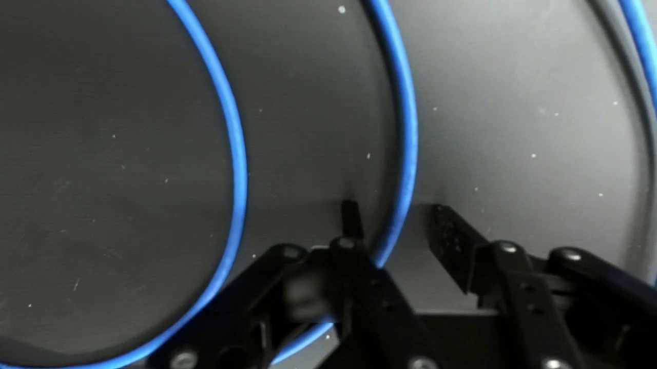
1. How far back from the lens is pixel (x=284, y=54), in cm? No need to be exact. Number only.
16
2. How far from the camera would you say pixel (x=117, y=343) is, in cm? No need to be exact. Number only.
20
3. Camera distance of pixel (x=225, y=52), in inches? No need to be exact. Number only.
6
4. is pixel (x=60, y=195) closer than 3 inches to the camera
No
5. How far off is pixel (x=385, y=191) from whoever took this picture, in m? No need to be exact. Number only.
0.17
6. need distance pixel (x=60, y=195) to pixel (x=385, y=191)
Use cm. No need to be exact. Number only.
15
